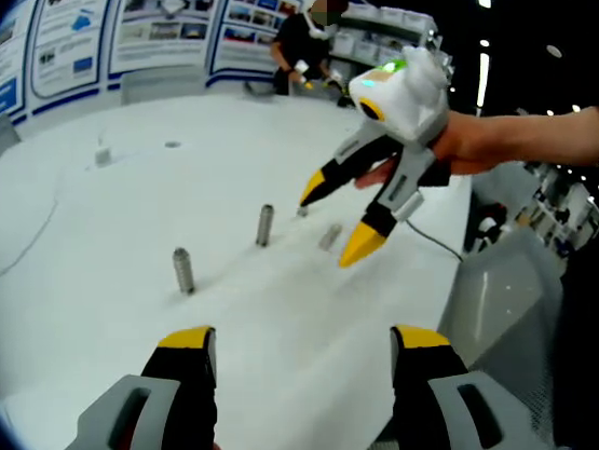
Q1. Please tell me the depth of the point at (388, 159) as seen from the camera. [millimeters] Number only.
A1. 234

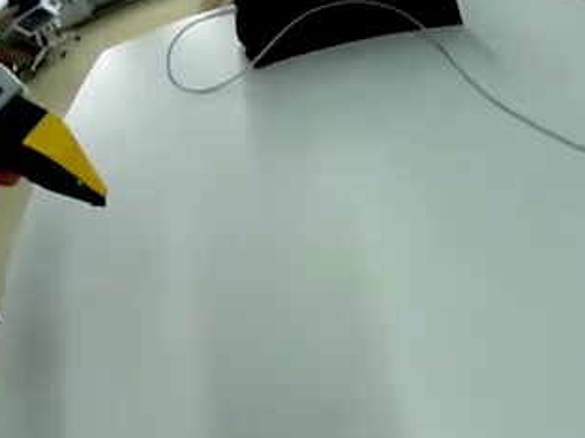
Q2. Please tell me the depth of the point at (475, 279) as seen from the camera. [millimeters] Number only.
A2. 184

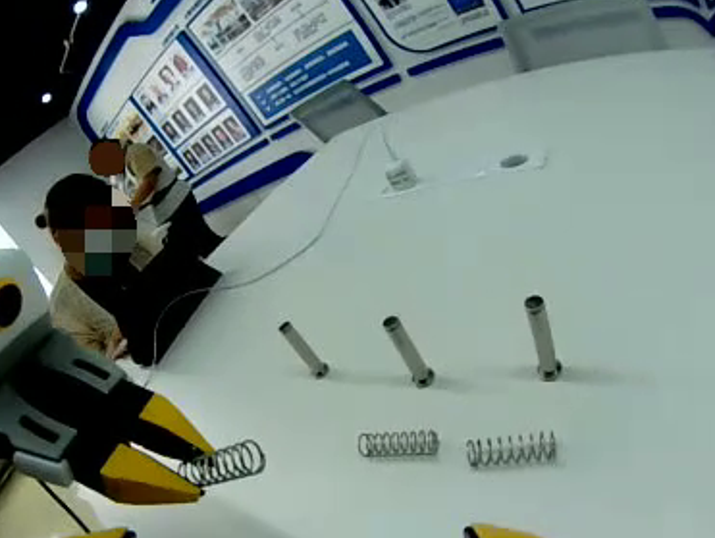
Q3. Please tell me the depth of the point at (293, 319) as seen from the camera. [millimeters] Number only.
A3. 454

